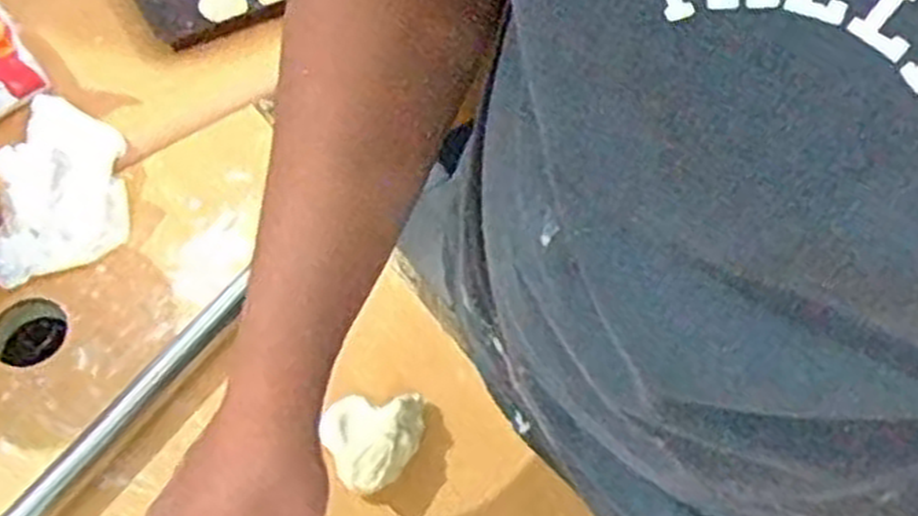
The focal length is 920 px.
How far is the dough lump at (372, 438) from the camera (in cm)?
56.1
